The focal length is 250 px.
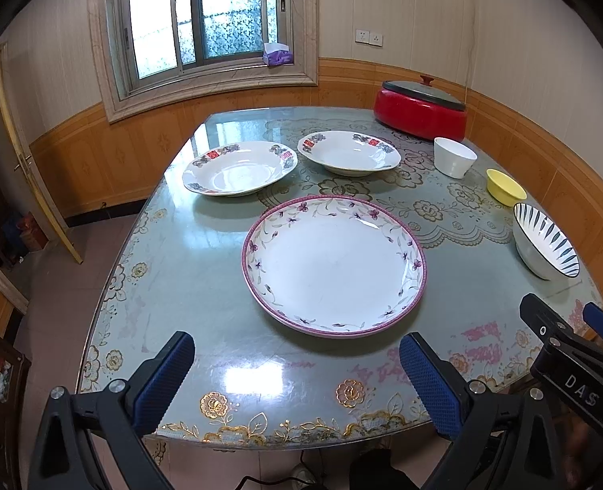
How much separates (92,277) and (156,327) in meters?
1.641

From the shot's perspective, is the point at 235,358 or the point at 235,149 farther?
the point at 235,149

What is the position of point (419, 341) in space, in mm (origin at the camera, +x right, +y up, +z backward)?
(52, -41, -92)

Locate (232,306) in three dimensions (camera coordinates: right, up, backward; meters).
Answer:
(-0.072, -0.064, -0.246)

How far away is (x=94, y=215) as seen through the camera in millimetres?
1610

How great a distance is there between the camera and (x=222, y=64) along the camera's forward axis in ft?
3.750

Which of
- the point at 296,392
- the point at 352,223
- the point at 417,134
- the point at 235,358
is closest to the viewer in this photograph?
the point at 296,392

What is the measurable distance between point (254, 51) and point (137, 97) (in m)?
0.797

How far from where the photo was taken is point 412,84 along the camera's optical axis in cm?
59.9

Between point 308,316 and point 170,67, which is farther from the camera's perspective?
point 170,67

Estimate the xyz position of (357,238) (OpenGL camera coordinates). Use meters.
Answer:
(0.070, 0.008, -0.308)

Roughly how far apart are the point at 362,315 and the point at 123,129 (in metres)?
1.822

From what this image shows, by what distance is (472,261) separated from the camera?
0.963 ft

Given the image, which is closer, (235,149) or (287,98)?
(235,149)

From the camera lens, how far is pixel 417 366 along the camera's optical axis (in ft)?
0.289

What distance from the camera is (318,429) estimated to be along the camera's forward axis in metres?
0.161

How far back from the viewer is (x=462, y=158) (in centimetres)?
41.4

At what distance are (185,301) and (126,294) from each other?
9.1 cm

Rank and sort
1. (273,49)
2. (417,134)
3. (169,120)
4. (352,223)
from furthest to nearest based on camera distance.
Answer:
1. (169,120)
2. (273,49)
3. (417,134)
4. (352,223)

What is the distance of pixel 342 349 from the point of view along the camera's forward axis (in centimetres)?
21.4

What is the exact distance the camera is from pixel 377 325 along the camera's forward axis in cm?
20.1

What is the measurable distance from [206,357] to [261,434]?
0.294 feet

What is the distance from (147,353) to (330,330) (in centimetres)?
18.9
